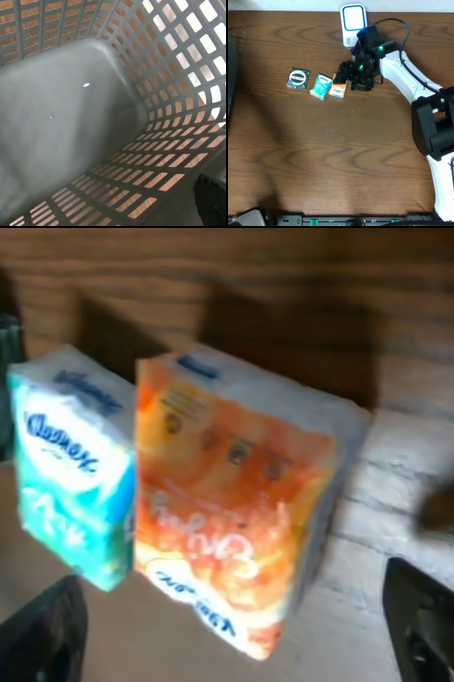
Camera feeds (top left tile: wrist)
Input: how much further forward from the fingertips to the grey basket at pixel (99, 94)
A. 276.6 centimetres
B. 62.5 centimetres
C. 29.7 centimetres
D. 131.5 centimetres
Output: C
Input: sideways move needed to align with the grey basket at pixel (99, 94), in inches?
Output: right by 0.4 inches
